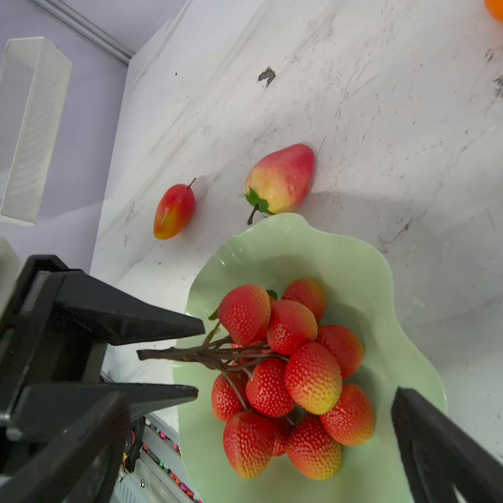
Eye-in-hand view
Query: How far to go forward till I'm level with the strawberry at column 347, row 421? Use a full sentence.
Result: In the pointing direction, the distance still to close between the jaws and the strawberry at column 347, row 421 is 56 mm.
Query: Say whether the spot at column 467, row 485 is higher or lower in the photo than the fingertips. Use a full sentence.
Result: In the photo, the spot at column 467, row 485 appears lower than the fingertips.
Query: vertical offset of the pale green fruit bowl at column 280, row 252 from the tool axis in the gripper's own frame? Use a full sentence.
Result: The up/down move of the end effector in its own frame that lines it up with the pale green fruit bowl at column 280, row 252 is 31 mm down.
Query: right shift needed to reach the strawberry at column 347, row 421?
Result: yes
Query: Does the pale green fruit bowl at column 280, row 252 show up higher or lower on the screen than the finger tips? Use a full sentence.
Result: In the image, the pale green fruit bowl at column 280, row 252 appears higher than the finger tips.
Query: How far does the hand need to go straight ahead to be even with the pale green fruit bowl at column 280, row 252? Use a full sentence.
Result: Along where the gripper points, the separation between its tips and the pale green fruit bowl at column 280, row 252 is 156 mm.
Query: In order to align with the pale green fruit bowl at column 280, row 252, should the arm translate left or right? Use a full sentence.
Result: To line up with the pale green fruit bowl at column 280, row 252, the gripper must shift right.
